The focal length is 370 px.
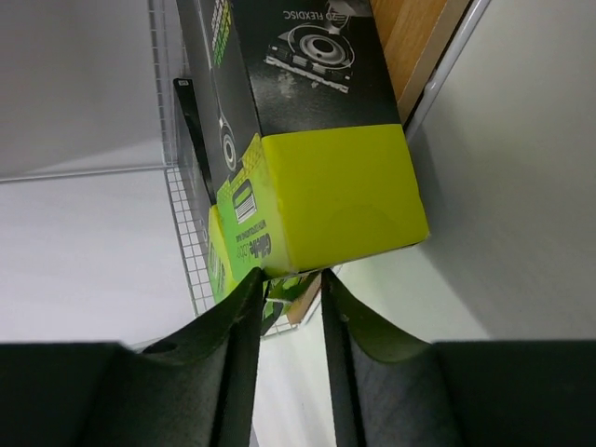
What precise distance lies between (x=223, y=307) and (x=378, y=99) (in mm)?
86

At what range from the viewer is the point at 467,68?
11.9 cm

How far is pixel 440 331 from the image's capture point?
0.152 meters

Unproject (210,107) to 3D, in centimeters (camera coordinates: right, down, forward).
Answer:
(-4.0, -5.5, 17.2)

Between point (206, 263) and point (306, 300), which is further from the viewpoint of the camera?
point (206, 263)

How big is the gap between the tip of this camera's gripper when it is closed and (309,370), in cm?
18.9

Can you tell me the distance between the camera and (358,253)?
4.59 inches

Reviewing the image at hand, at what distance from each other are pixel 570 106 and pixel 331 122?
6.5 cm

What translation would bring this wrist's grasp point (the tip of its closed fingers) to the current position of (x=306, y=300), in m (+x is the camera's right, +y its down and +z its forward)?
(0.009, 0.033, 0.111)

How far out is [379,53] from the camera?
130 mm

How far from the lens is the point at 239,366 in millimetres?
80

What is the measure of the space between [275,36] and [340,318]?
9.2 cm

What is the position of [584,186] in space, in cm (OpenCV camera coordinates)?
(7.5, -1.0, 9.3)

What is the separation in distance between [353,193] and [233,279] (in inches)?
4.21

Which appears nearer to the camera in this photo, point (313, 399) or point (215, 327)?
point (215, 327)

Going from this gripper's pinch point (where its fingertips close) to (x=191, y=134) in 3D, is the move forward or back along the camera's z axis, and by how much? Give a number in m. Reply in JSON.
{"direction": "forward", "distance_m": 0.106}

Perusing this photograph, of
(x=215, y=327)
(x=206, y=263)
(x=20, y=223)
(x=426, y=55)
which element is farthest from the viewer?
(x=20, y=223)

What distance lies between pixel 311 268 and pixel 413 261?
6.6 centimetres

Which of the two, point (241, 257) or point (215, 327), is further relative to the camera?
point (241, 257)

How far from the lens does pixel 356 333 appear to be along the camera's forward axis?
0.265ft

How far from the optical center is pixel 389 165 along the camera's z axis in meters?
0.123

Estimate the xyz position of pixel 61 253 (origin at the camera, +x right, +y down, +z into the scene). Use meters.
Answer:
(-0.266, 0.033, 0.410)

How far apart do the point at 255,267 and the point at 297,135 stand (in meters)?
0.059

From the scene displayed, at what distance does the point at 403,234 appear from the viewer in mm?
122

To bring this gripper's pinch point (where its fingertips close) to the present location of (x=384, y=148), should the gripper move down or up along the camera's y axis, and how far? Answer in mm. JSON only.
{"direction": "up", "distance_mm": 47}

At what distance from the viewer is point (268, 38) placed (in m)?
0.119

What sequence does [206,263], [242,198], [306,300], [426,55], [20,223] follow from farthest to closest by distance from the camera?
[20,223] > [206,263] > [306,300] > [242,198] > [426,55]
